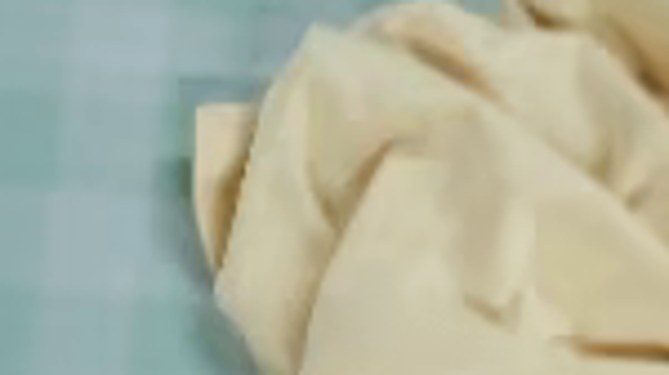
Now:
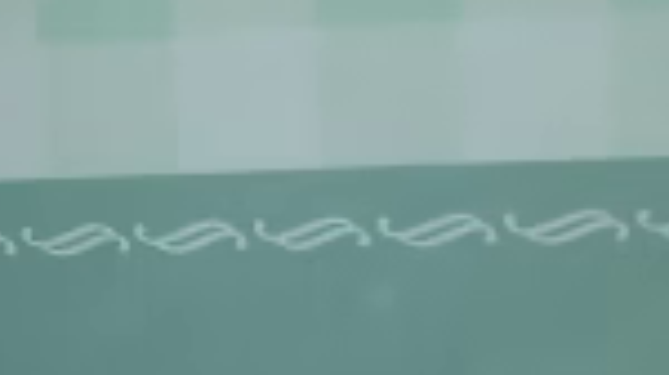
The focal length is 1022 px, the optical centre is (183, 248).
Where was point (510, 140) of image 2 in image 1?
out of view
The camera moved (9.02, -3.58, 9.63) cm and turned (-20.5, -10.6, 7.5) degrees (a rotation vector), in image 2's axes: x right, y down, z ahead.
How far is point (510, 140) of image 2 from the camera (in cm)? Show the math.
In image 1: out of view, so can't triangulate
Depth by eye ≈ 28.9 cm
